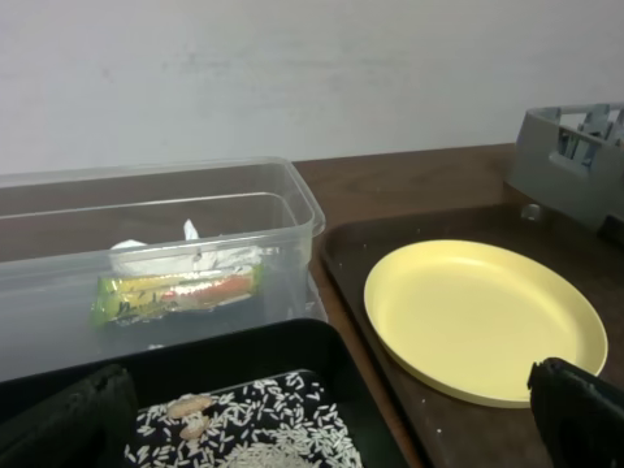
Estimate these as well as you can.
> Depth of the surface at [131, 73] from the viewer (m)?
~0.510 m
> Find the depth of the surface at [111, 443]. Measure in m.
~0.091 m
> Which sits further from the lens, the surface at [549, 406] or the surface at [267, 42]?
The surface at [267, 42]
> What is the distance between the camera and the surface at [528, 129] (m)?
~0.547 m
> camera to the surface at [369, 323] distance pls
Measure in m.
~0.332 m
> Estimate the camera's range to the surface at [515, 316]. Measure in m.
~0.345 m
